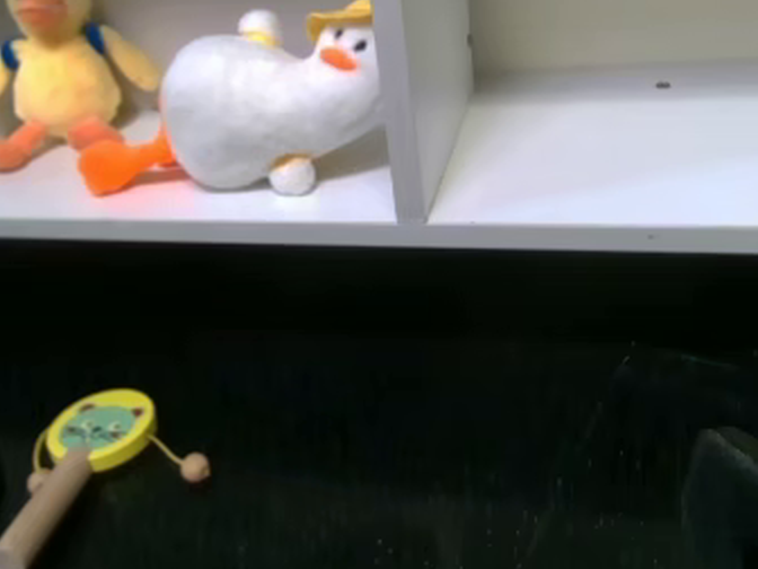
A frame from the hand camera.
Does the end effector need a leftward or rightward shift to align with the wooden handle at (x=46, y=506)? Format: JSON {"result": "left"}
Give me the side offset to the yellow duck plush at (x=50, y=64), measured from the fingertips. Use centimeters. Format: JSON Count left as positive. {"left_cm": 19.4}
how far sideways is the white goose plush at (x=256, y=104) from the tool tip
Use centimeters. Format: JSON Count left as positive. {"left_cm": 5.1}
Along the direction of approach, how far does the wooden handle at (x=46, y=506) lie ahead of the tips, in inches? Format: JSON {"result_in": 5.2}
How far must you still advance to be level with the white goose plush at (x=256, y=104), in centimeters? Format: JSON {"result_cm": 25.4}
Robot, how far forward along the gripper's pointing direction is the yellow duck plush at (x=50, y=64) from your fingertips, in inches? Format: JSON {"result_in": 14.4}
